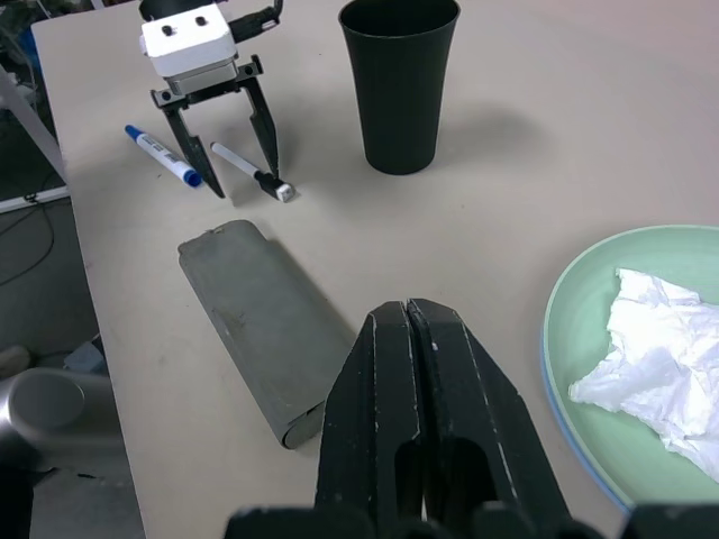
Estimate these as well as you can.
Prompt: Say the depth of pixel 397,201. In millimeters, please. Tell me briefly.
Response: About 348 mm.

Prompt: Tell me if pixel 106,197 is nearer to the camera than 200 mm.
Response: No.

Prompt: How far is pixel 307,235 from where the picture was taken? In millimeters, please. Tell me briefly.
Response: 335 mm from the camera.

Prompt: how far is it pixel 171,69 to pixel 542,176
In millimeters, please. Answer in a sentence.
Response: The distance is about 278 mm.

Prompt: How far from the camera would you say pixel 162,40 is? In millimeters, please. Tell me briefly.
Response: 259 mm or so.

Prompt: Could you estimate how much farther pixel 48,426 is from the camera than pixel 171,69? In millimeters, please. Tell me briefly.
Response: Just about 104 mm.

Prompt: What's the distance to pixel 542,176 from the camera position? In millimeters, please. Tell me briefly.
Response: About 352 mm.

